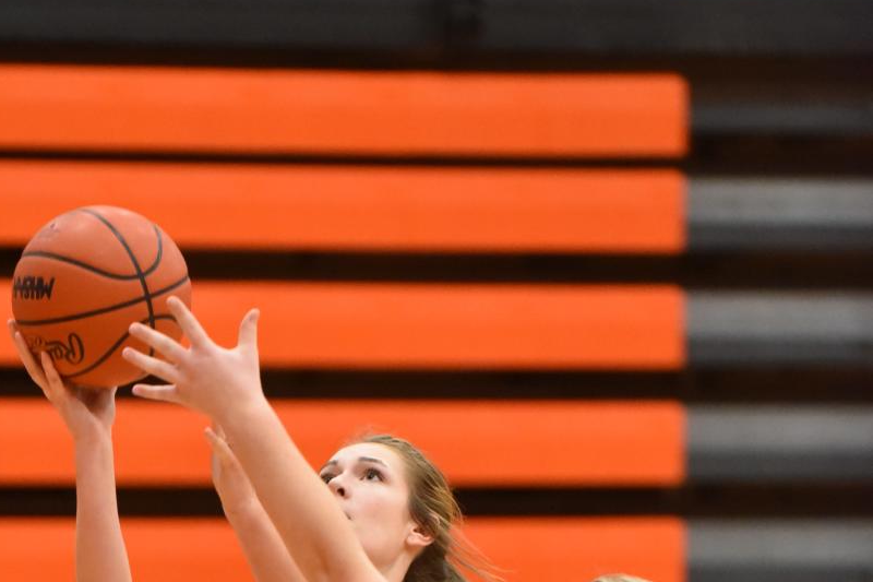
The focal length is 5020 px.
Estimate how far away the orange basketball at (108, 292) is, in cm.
703.1
